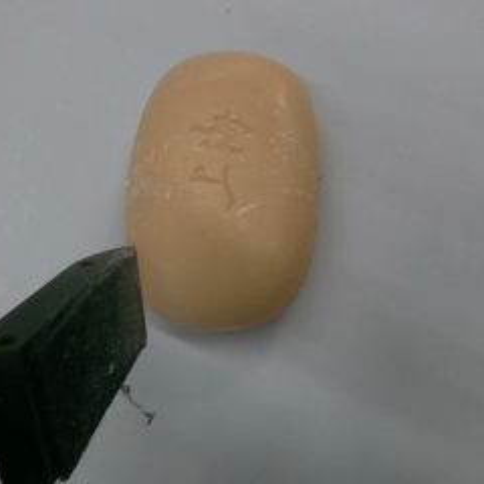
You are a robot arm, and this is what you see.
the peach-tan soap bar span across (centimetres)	5
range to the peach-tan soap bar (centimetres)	12
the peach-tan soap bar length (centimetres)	8
